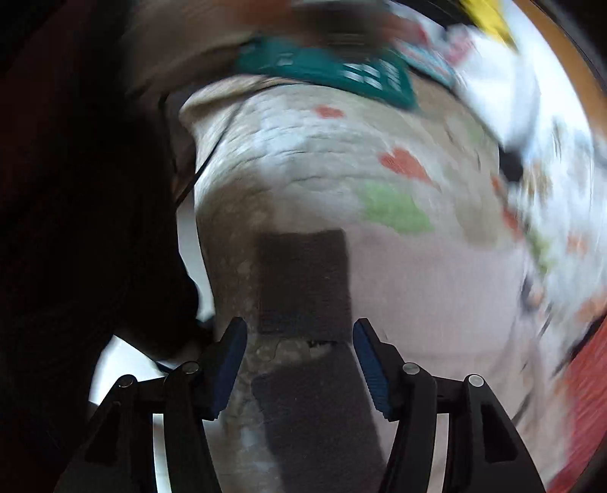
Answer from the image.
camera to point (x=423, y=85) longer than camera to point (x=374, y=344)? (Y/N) Y.
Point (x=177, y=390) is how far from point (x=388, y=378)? 7.3cm.
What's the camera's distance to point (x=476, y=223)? 33.8cm.
